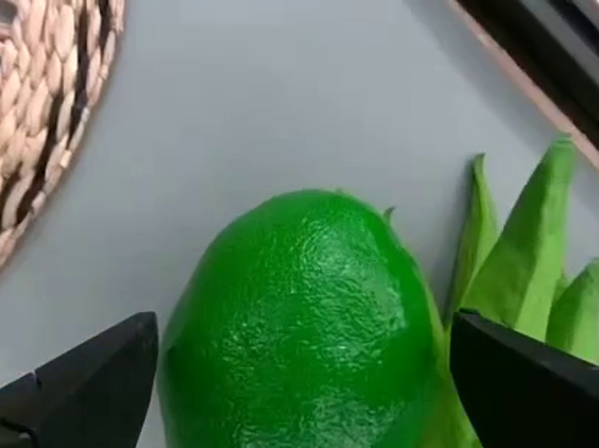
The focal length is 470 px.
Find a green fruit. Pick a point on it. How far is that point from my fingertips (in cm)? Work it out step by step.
Where the fingertips would meet: at (314, 335), depth ≈ 10.9 cm
Green fruit: at (301, 354), depth ≈ 10.1 cm
Forward = object depth - fingertip depth = 10.1 - 10.9 = -0.8 cm
Right of the fingertips ≈ -0.4 cm
Down from the fingertips ≈ 0.3 cm
Total distance = sqrt(forward^2 + right^2 + down^2) = sqrt((-0.8)^2 + (-0.4)^2 + 0.3^2) = 0.9 cm
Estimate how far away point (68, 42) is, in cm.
14.5
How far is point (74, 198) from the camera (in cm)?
14.8
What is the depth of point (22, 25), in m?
0.142
